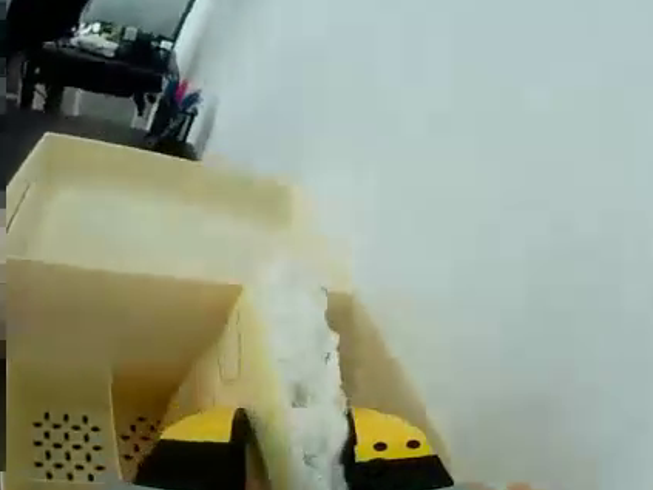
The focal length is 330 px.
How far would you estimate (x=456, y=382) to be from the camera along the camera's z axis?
14.5cm

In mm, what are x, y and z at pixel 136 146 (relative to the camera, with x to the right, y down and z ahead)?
(-348, -189, 514)

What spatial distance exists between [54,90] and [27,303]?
1384 mm

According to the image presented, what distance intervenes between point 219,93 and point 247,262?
50.0cm

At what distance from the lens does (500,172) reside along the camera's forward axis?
0.144 meters

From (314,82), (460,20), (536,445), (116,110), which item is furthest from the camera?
(116,110)

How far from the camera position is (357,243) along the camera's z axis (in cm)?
21.7

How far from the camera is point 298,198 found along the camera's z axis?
28.1 centimetres

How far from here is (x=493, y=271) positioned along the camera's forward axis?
0.141m

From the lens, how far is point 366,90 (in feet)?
0.756

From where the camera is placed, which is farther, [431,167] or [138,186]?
[138,186]

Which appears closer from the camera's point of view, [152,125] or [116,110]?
[152,125]

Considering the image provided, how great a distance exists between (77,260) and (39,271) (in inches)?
0.80

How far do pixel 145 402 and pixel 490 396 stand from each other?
0.219 metres

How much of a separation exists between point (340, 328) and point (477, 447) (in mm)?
113

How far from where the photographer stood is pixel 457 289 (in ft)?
0.509

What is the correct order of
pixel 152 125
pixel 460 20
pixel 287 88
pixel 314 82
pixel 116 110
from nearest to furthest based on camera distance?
pixel 460 20
pixel 314 82
pixel 287 88
pixel 152 125
pixel 116 110

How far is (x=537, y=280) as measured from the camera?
123 mm

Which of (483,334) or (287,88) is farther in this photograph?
(287,88)

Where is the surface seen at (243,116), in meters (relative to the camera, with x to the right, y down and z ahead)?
(-0.115, -0.182, 0.426)

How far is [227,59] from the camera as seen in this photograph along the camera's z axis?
56.8 cm

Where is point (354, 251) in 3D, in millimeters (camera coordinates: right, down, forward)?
(19, 4, 219)

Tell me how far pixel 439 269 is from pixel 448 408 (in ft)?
0.240
